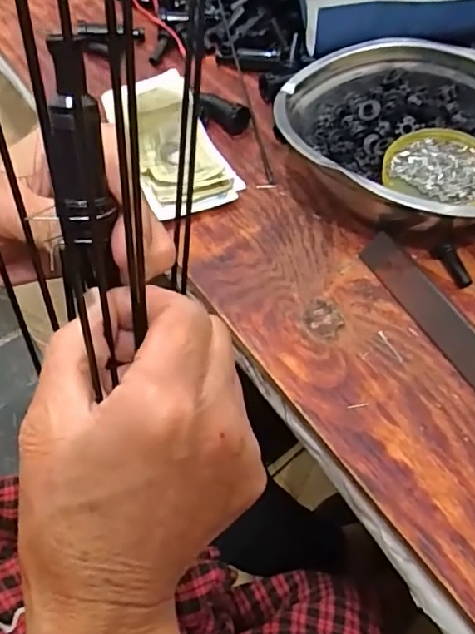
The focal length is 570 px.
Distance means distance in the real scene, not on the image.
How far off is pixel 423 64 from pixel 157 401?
44.4 cm

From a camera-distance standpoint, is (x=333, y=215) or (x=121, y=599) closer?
(x=121, y=599)

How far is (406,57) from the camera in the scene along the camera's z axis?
1.641 ft

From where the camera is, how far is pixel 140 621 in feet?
0.640

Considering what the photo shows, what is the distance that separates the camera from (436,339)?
401 mm

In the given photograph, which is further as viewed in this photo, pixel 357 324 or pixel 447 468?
pixel 357 324

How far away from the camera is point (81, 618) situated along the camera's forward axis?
0.183 metres

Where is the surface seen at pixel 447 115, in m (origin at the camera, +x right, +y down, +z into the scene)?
(0.179, -0.171, 0.483)

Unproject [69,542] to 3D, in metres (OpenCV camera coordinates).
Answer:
(-0.054, 0.072, 0.185)

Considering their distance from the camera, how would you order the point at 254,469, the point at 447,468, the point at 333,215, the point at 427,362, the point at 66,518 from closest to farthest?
the point at 66,518
the point at 254,469
the point at 447,468
the point at 427,362
the point at 333,215

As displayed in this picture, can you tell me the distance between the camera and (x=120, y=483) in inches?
7.18

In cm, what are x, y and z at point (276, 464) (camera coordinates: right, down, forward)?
(7.7, 29.1, 112.7)

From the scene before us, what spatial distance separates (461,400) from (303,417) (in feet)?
0.345

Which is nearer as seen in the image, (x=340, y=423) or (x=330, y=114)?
(x=340, y=423)

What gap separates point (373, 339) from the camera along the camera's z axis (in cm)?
40.1

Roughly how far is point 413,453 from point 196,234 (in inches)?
9.15

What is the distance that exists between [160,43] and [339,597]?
57.2 cm

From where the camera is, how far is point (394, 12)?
1.615 feet

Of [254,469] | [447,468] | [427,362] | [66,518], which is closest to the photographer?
[66,518]

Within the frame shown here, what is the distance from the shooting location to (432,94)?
48.9 cm

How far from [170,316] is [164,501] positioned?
6.5 cm

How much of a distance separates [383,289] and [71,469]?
0.295m

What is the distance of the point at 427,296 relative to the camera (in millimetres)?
410
